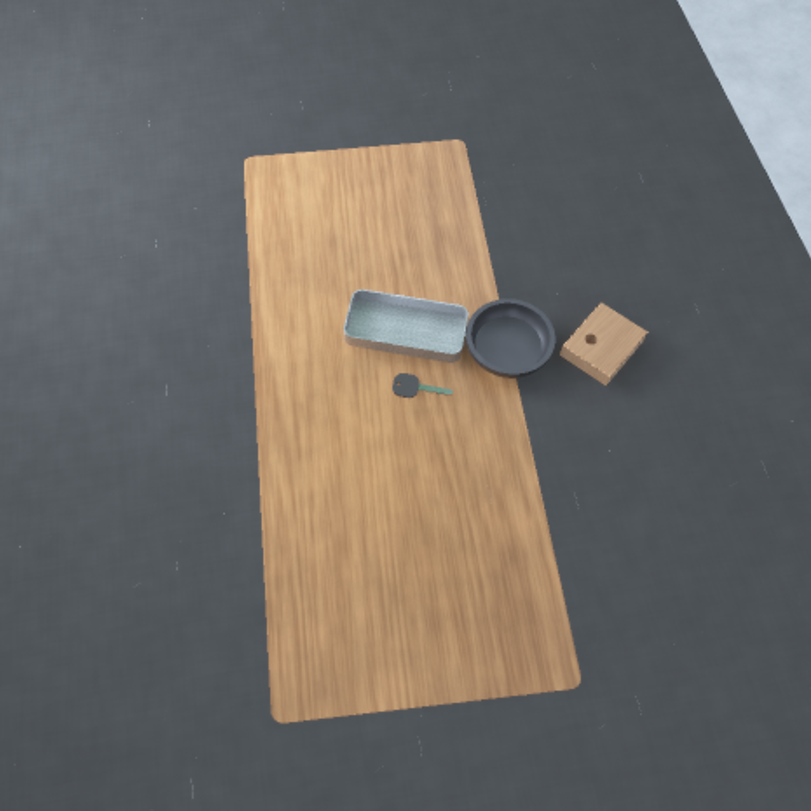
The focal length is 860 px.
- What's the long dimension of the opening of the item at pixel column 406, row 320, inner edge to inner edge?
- 11.1 centimetres
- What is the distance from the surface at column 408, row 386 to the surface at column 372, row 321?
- 8.1 centimetres
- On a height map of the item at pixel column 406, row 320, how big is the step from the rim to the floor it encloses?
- 1.4 centimetres
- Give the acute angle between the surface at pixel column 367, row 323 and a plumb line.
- 90 degrees
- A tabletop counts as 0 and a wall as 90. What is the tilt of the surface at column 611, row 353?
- 0 degrees
